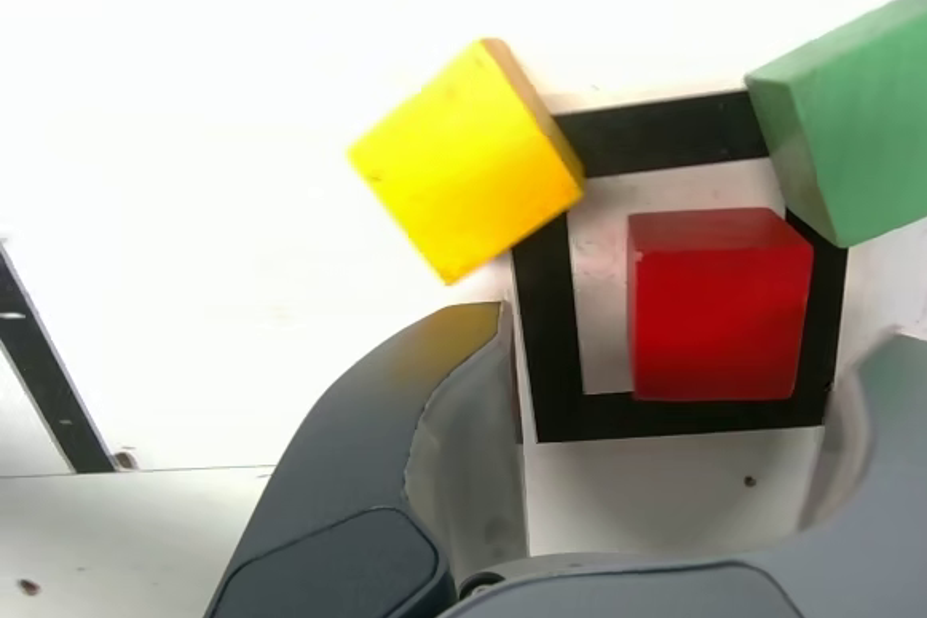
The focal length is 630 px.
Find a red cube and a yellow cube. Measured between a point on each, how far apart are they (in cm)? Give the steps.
Red cube: pixel (718, 278), depth: about 14.6 cm
Yellow cube: pixel (469, 165), depth: about 13.9 cm
Gap in the image plane: about 6.3 cm
Depth gap = 14.6 - 13.9 = 0.7 cm
Distance = sqrt(gap in the image plane^2 + depth gap^2) = sqrt(6.3^2 + 0.7^2) = 6.3 cm
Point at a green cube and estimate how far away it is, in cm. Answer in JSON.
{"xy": [891, 117], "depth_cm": 12.6}
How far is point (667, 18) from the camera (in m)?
0.16
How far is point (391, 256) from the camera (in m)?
0.19
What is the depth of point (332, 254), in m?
0.20
